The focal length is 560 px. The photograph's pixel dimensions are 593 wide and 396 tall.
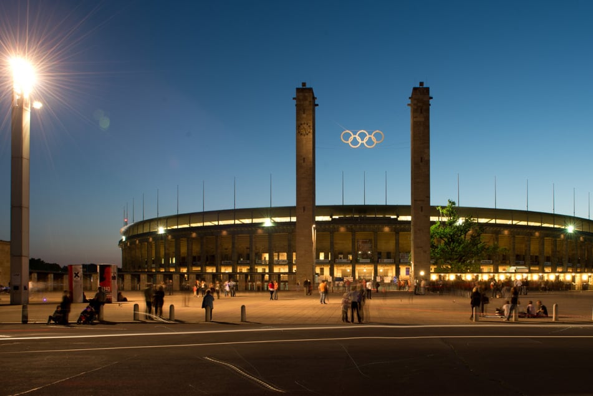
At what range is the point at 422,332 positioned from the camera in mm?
20750

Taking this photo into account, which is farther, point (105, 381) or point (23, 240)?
point (23, 240)

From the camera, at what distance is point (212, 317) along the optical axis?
2820 cm

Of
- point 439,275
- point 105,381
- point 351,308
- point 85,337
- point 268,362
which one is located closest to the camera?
point 105,381

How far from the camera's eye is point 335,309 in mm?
34562

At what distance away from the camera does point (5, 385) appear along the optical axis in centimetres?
1120

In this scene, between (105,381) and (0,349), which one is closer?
(105,381)

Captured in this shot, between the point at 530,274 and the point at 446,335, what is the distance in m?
57.3

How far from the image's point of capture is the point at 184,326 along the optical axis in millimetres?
23969

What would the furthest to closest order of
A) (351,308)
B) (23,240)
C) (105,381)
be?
1. (23,240)
2. (351,308)
3. (105,381)

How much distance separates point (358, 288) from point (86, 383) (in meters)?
16.4

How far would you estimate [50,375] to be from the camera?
12234 millimetres

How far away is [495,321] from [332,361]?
579 inches

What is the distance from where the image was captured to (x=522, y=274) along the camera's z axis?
226 ft

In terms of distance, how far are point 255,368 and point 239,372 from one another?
56cm

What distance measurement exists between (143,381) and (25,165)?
29765mm

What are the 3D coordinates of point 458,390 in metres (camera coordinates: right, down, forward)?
(3.07, 3.66, 10.67)

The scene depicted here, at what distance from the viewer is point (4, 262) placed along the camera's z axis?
65062 millimetres

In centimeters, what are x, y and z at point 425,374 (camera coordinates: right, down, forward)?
(281, 384, 1223)

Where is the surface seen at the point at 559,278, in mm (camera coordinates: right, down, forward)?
(32417, 9948, 69188)

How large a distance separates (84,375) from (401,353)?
8.07m

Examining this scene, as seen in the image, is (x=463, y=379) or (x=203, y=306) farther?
(x=203, y=306)

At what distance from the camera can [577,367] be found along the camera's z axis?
42.8 ft
